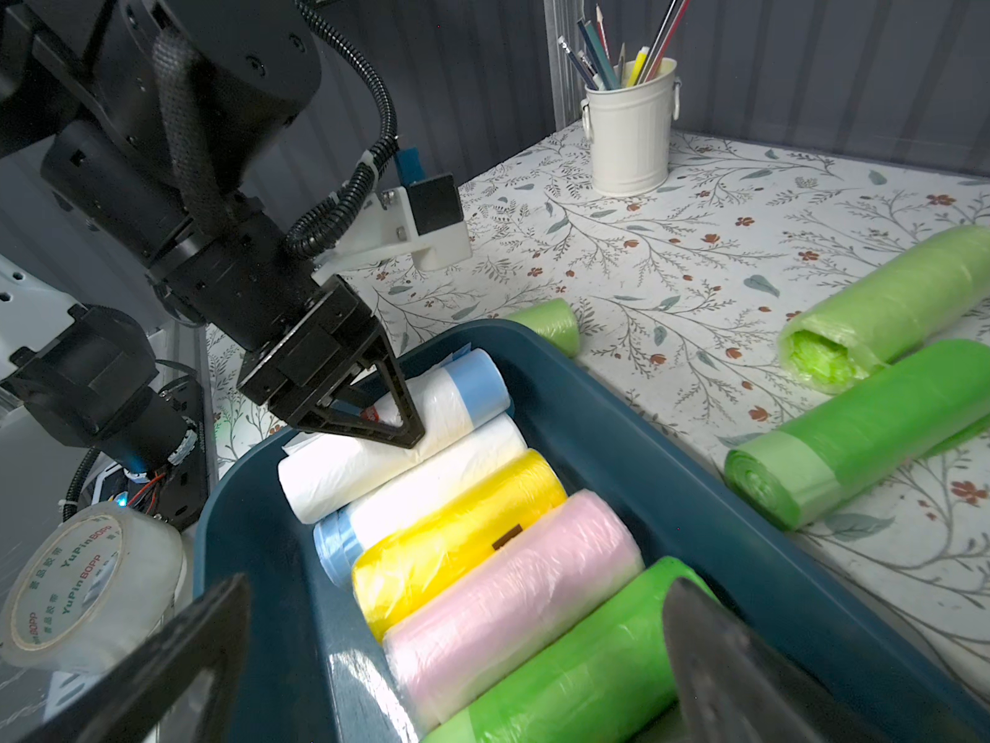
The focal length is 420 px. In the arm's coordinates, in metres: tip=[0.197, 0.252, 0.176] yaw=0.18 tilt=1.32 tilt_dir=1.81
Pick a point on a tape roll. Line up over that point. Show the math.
Tape roll: at (51, 638)
Where the gripper would land: (531, 723)
Error right in the image ≈ -0.319 m
Error up in the image ≈ 0.058 m
Image right, in the arm's axes = (cos(yaw), sin(yaw)) = (cos(0.18), sin(0.18)) = (0.984, 0.179)
Image up, in the arm's axes = (-sin(yaw), cos(yaw)) = (-0.179, 0.984)
Move = error right * image right + error up * image up = -0.319 * (0.984, 0.179) + 0.058 * (-0.179, 0.984) = (-0.324, 0.000) m
Target = tip + move = (0.197, 0.252) + (-0.324, 0.000) = (-0.127, 0.252) m
Distance to move = sqrt((-0.324)^2 + 0.000^2) = 0.324 m
Lined up before the move (within 0.02 m)? 0.324 >= 0.02, so no
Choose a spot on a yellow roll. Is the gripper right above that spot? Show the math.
Yellow roll: at (426, 555)
Where the gripper would land: (531, 723)
Error right in the image ≈ -0.048 m
Error up in the image ≈ 0.069 m
Image right, in the arm's axes = (cos(yaw), sin(yaw)) = (cos(0.18), sin(0.18)) = (0.984, 0.179)
Image up, in the arm's axes = (-sin(yaw), cos(yaw)) = (-0.179, 0.984)
Move = error right * image right + error up * image up = -0.048 * (0.984, 0.179) + 0.069 * (-0.179, 0.984) = (-0.060, 0.059) m
Target = tip + move = (0.197, 0.252) + (-0.060, 0.059) = (0.137, 0.311) m
Distance to move = sqrt((-0.060)^2 + 0.059^2) = 0.084 m
Lined up (within 0.02 m)? 0.084 >= 0.02, so no
